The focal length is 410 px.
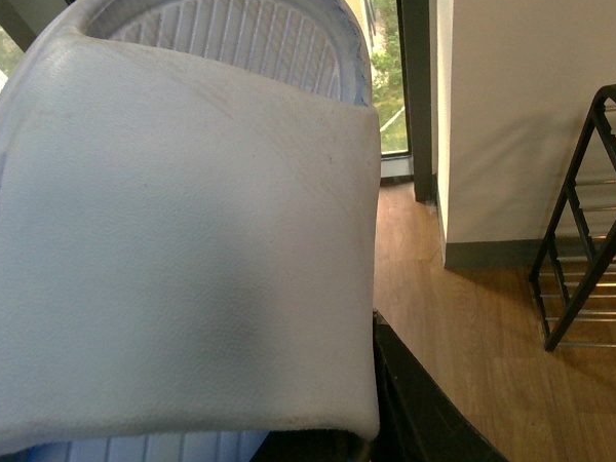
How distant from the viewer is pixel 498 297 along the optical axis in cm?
81.0

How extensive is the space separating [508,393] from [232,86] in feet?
2.603

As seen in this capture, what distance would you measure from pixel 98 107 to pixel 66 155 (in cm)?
1.0

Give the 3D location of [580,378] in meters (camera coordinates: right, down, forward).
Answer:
(0.474, 0.256, 0.693)

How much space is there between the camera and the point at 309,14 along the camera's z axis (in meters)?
0.111

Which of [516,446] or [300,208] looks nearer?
[300,208]

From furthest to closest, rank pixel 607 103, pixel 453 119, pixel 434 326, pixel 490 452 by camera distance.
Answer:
pixel 434 326, pixel 453 119, pixel 607 103, pixel 490 452

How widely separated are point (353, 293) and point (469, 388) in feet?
2.491

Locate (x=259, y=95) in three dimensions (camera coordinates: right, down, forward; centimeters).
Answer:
(-0.9, -2.5, 7.6)

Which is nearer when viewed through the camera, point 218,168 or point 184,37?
point 218,168

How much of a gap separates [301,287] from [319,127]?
1.28 inches

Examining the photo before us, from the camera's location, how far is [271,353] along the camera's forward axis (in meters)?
0.063

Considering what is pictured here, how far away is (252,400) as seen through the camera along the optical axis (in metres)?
0.059

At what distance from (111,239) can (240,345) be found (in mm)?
25

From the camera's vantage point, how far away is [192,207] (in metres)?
0.064

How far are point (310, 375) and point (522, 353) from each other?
0.805 m

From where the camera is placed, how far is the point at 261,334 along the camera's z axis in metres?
0.063

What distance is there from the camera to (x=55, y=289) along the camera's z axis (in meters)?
0.061

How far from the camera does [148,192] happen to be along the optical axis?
6.5 cm

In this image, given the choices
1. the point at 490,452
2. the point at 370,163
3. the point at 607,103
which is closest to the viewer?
the point at 490,452

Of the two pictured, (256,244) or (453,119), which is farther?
(453,119)

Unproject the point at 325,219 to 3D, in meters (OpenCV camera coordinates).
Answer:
(0.003, -0.002, 0.074)

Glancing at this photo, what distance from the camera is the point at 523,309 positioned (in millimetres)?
783
